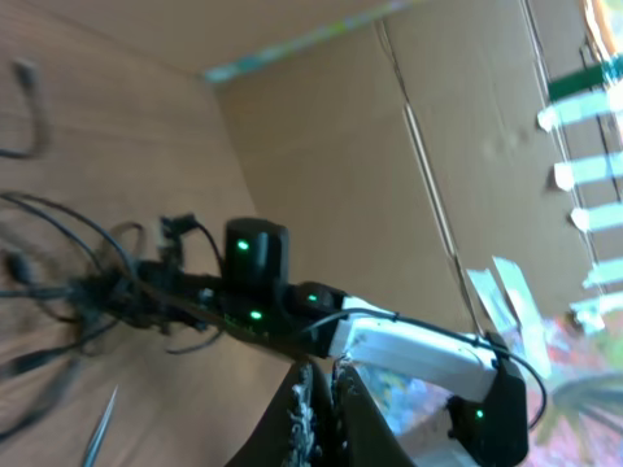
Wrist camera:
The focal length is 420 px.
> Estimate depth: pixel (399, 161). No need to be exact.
Around 101 cm.
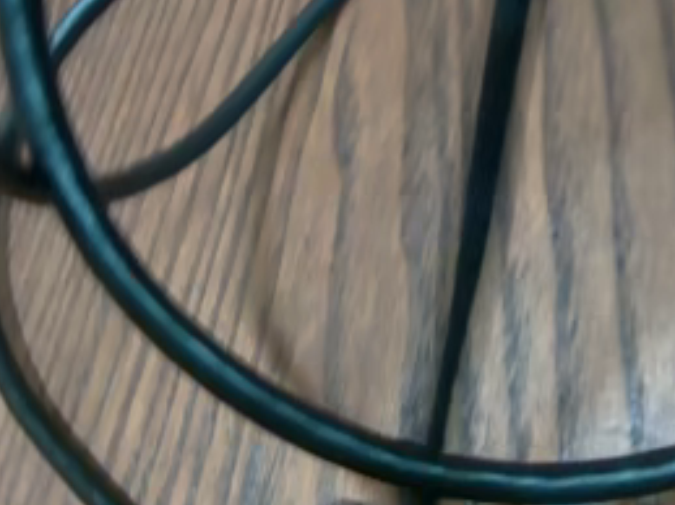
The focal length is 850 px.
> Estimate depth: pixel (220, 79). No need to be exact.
Around 17 cm.
